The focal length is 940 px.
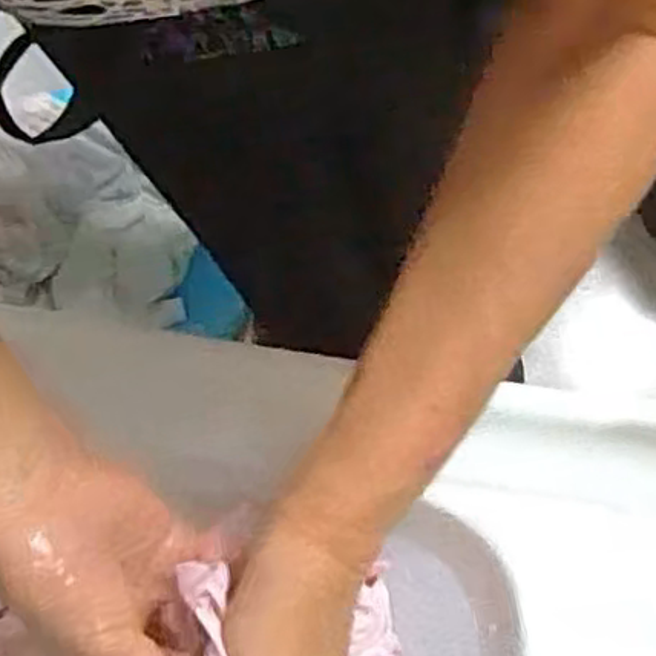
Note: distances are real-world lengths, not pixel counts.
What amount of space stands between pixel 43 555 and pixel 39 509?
0.02 metres

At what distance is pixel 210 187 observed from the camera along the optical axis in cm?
84.7

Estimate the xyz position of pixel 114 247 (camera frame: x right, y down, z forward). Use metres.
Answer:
(-0.277, -0.106, 1.267)

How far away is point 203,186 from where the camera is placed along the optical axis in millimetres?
847

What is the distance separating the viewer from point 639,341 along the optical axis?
1430 mm

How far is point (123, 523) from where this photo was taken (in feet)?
1.31

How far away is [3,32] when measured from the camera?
3.690 feet

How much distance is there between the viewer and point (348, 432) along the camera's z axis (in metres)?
0.37

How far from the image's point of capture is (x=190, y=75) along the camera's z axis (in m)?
0.82

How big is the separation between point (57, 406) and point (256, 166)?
47.2cm

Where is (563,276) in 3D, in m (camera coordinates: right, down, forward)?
(0.087, -0.019, 0.341)

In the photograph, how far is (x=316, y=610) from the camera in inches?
13.97

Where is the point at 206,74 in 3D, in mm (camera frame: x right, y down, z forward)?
(-103, -218, 817)

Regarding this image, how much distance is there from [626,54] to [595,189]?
0.05m

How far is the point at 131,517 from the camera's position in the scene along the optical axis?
1.331 feet

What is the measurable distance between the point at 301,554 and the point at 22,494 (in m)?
0.11
